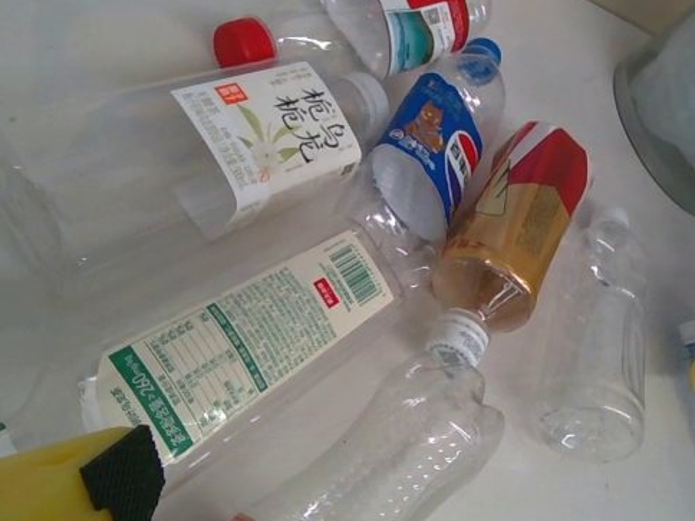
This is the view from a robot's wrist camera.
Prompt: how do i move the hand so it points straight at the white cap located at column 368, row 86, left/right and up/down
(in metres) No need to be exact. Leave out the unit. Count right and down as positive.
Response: -0.03, -0.01

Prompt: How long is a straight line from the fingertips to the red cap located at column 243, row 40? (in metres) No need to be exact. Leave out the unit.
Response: 0.26

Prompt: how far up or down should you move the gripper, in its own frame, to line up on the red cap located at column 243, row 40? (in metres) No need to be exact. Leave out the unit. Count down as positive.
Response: -0.04

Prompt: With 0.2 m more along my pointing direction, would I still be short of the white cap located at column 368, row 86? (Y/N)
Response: Y

